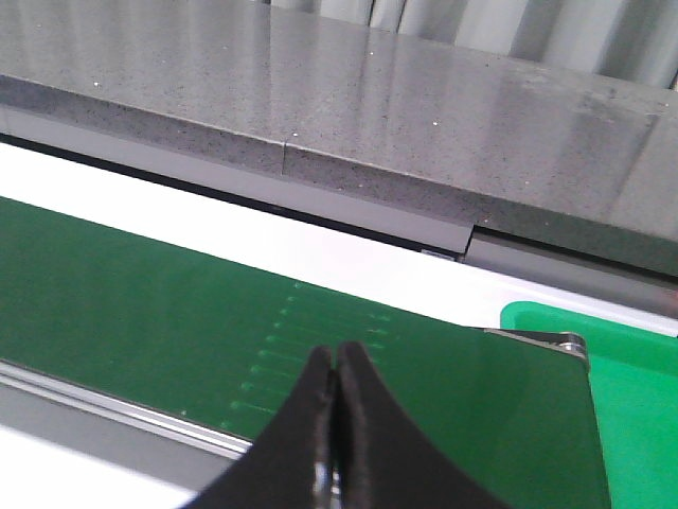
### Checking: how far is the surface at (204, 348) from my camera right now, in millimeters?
350 millimeters

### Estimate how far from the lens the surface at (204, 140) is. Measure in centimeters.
58.5 centimeters

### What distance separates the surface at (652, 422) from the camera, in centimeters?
44.0 centimeters

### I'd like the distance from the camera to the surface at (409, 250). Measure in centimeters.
59.7 centimeters

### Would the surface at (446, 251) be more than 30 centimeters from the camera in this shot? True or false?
true

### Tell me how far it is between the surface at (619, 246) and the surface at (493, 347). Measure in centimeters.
23.5 centimeters

